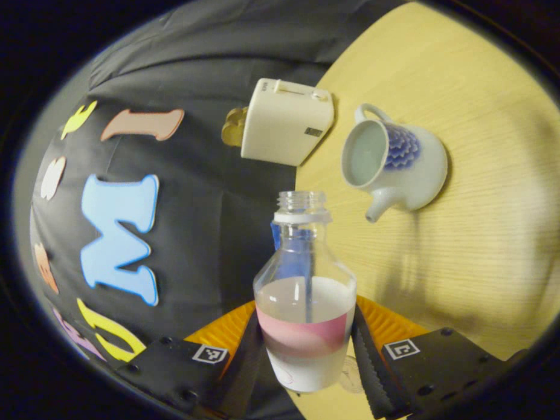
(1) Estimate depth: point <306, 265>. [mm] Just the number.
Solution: 93
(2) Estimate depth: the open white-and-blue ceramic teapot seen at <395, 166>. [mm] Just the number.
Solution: 115
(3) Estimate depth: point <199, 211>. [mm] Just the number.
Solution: 476
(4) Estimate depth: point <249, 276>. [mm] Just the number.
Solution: 492
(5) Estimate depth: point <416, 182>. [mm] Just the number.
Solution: 119
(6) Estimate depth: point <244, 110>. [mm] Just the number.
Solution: 376
